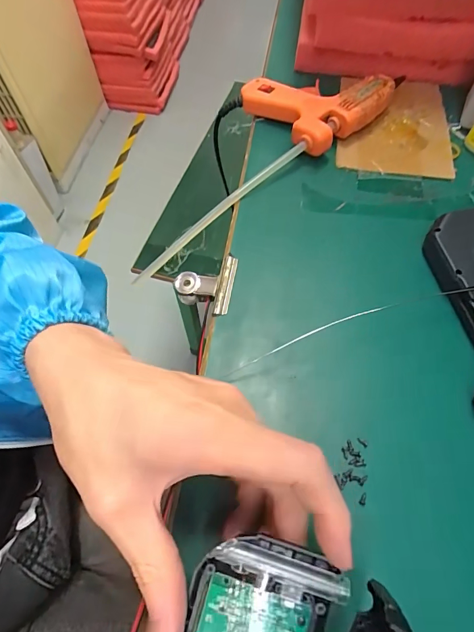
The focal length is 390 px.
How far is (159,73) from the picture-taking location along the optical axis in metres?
1.561

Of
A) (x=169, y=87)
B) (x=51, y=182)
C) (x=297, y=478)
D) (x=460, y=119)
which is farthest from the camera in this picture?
(x=169, y=87)

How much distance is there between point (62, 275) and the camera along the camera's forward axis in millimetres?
243

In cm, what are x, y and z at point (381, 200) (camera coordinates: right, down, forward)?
(12.2, -9.8, 32.5)

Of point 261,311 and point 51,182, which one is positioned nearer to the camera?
point 261,311

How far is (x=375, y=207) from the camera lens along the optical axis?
321 millimetres

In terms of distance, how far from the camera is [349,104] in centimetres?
34.2

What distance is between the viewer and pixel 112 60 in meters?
1.543

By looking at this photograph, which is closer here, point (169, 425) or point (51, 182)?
point (169, 425)

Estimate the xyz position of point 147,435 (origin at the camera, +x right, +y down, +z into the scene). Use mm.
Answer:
(-37, 50, 160)

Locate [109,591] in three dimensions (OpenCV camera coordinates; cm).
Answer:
(-11.2, 24.3, 33.9)

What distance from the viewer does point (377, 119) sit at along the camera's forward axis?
0.365 meters

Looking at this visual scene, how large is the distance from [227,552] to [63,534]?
0.226 meters

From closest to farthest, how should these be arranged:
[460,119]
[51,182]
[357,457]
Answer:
1. [357,457]
2. [460,119]
3. [51,182]

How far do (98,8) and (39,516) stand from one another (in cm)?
167.1

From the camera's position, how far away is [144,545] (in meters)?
0.161

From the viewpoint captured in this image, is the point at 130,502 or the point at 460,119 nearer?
the point at 130,502

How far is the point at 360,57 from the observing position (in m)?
0.406

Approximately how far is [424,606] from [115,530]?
6.81 inches

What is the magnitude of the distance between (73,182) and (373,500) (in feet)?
4.851

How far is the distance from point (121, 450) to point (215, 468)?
4.1cm

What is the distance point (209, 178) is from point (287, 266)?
683 mm

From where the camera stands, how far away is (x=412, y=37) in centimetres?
38.0
